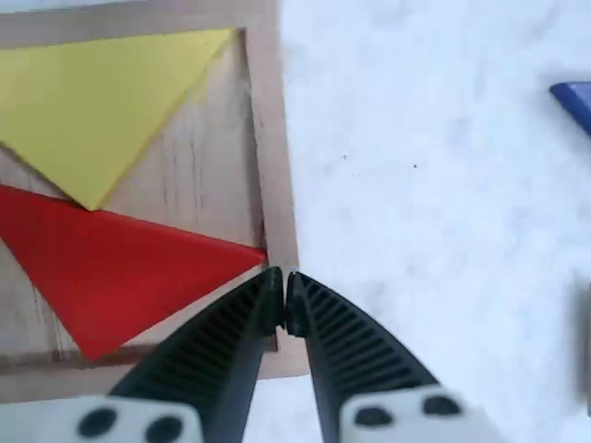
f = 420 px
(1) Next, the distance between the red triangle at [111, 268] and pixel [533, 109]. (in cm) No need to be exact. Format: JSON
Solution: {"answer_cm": 16}
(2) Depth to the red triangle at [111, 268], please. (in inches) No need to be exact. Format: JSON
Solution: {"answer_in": 6}
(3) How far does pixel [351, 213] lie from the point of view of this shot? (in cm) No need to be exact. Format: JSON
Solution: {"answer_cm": 16}
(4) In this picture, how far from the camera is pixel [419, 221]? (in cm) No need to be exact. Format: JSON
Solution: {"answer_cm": 16}
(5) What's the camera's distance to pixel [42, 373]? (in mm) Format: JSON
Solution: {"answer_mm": 147}
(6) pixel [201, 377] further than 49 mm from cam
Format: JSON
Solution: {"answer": true}
